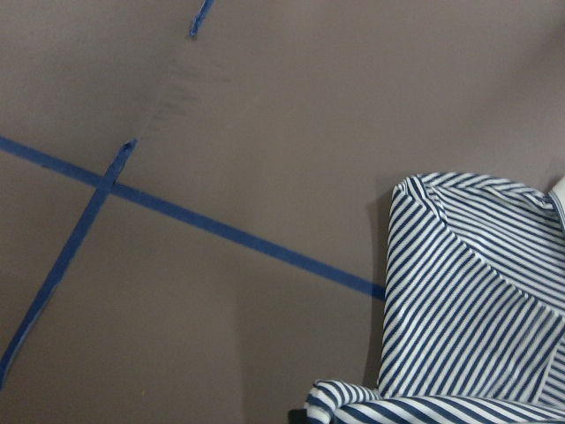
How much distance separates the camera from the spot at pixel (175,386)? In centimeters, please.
27.2 cm
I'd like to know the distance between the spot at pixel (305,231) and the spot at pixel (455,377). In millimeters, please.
149 mm
